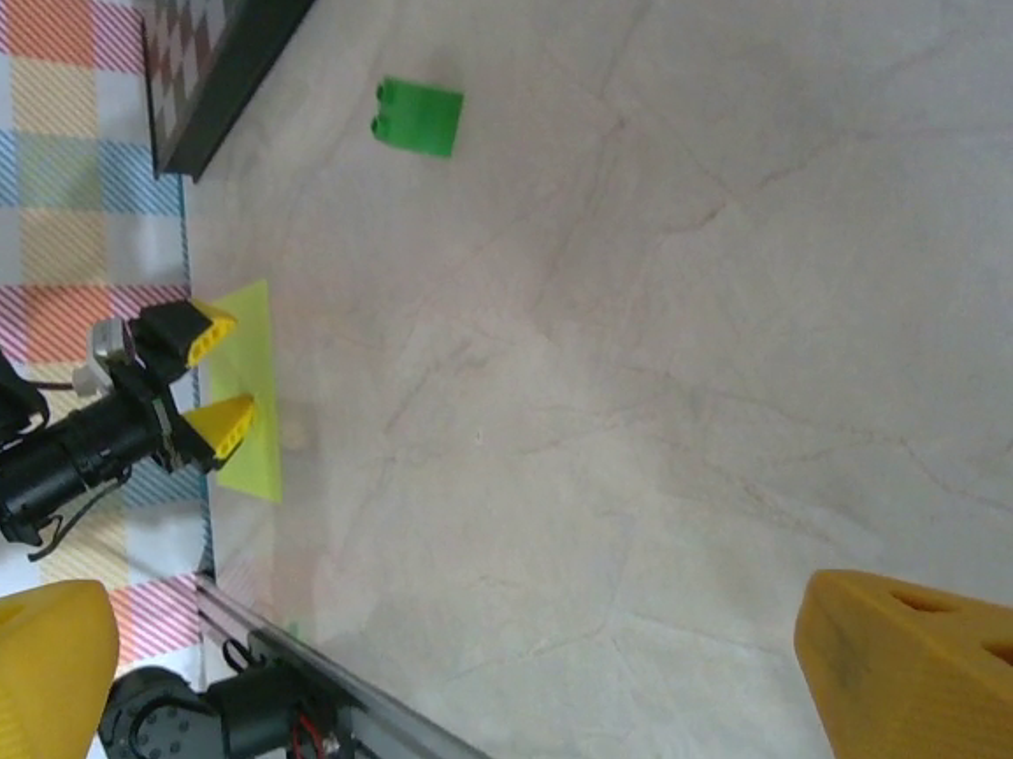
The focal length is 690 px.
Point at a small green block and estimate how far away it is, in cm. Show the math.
Location: (418, 115)
Edge pixels: (380, 109), (457, 127)
Apparent size = √((457 − 380)² + (127 − 109)²) = 79 px
True size ≈ 3.9 cm
Depth = focal length × true size ÷ apparent size = 690 × 3.9 ÷ 79 = 34.1 cm
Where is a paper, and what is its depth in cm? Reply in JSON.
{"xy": [237, 368], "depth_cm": 65.3}
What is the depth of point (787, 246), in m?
0.207
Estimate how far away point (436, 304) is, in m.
0.367
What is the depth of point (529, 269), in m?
0.305
